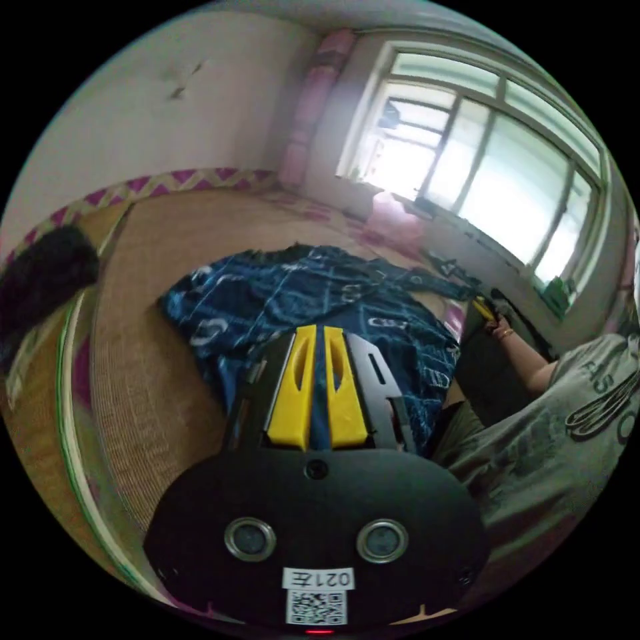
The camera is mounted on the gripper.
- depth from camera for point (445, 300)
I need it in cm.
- 81.6 cm
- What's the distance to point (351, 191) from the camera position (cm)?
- 162.9 cm
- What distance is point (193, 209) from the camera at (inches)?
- 34.8 in
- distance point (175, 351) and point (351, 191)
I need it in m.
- 2.034 m
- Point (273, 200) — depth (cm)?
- 140.5 cm
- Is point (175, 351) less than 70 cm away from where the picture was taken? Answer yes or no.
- Yes
